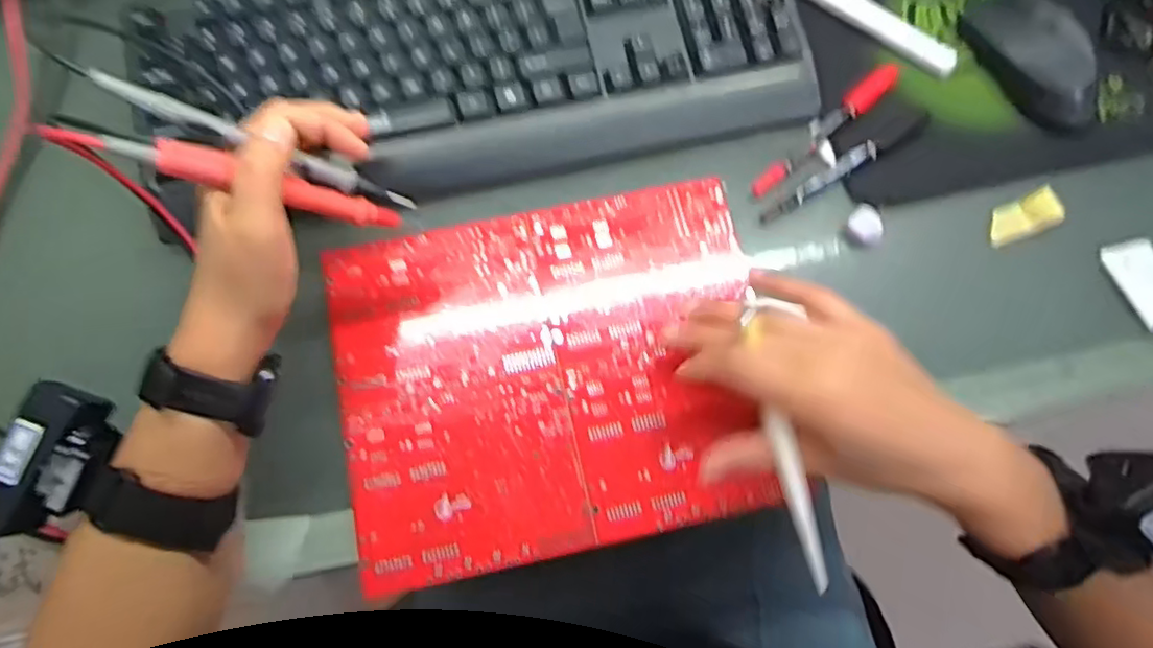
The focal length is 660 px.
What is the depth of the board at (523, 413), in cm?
39.9
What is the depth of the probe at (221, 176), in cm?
30.5
